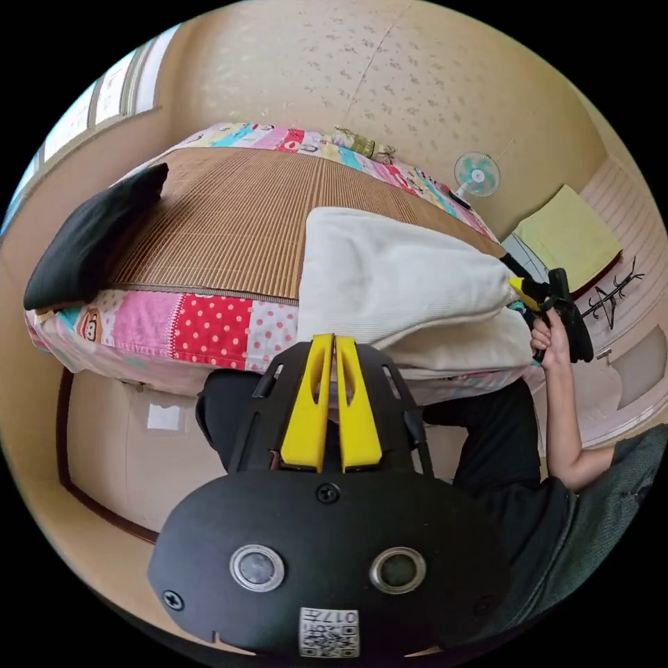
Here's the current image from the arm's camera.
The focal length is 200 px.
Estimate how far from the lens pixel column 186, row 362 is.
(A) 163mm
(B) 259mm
B
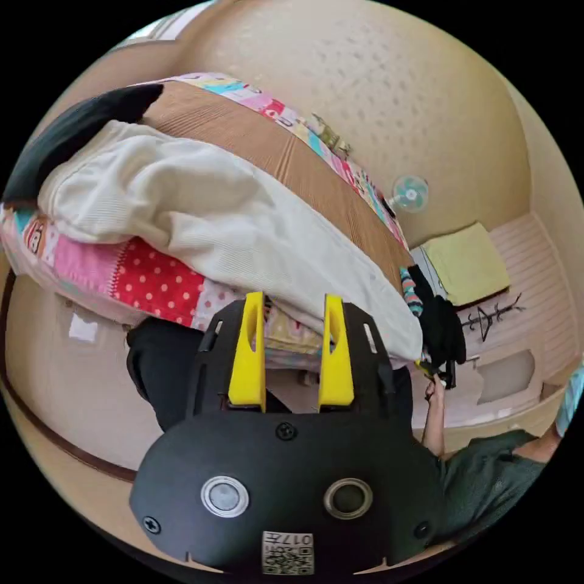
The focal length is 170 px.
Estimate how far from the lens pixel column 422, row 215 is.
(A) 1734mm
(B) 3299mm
A
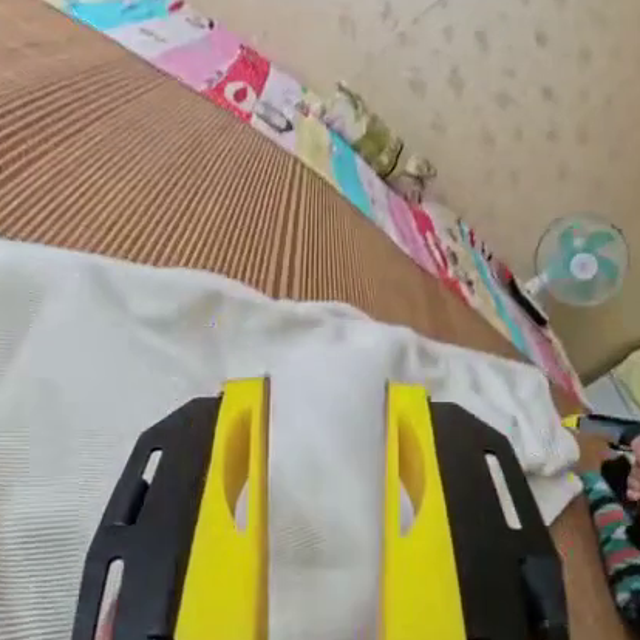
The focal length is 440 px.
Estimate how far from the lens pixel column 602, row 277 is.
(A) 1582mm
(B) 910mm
A
